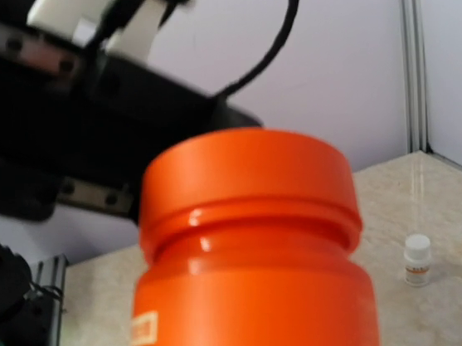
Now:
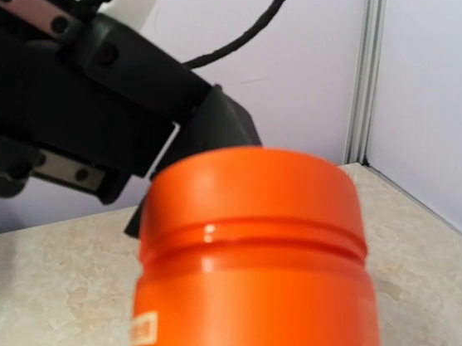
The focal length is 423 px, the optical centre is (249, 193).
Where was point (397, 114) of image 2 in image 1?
[452, 95]
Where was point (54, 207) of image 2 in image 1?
[126, 233]
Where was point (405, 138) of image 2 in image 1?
out of view
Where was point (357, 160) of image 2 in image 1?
[420, 148]
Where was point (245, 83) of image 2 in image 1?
[292, 89]
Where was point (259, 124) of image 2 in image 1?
[313, 127]
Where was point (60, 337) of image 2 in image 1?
out of view
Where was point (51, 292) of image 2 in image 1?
[127, 311]
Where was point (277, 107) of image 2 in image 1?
[329, 107]
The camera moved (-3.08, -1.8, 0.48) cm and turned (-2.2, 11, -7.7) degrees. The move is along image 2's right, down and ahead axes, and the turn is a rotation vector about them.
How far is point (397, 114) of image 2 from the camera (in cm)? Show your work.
Match in image 1: (452, 95)
Lens distortion: too large to triangulate
Depth by eye: about 79.2 cm
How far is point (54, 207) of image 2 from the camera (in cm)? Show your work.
Match in image 1: (126, 233)
Lens distortion: too large to triangulate
Depth by eye: about 68.3 cm
